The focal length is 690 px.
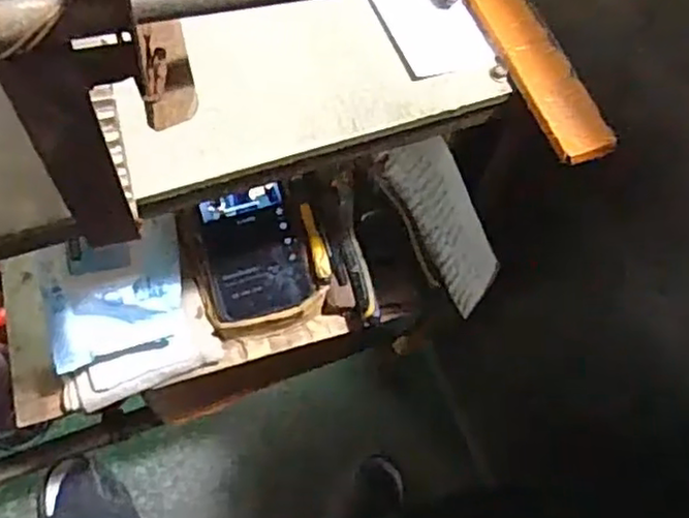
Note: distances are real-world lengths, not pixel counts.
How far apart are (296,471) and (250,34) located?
85.4 centimetres

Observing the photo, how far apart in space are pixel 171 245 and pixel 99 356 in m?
0.10

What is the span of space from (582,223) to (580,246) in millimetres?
26

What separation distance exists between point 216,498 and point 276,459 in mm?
107

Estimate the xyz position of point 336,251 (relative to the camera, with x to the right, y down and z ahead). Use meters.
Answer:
(-0.007, -0.007, 0.595)

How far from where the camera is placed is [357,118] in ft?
1.28

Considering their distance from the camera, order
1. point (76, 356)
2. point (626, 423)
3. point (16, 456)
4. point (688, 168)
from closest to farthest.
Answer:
point (76, 356)
point (688, 168)
point (626, 423)
point (16, 456)

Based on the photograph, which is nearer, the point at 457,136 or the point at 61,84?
the point at 61,84

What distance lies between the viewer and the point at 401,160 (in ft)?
2.09

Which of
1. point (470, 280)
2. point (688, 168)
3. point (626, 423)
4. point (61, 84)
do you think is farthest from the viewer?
point (626, 423)

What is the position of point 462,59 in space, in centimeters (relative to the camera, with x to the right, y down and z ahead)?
(7.3, -12.3, 41.4)

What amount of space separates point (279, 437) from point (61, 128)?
3.172 ft

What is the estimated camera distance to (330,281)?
1.920ft

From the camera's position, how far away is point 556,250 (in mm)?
815

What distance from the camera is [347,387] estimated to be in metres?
1.14

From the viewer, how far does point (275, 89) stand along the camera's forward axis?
0.40 m

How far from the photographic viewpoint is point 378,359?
113.0 cm

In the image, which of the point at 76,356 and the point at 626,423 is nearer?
the point at 76,356

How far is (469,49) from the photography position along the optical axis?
417 mm

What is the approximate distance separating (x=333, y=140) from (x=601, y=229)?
46.8 centimetres

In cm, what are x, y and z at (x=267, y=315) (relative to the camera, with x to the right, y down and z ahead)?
(-6.3, 4.5, 56.3)

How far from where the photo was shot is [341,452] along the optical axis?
112.9 centimetres

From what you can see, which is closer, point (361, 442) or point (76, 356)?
point (76, 356)
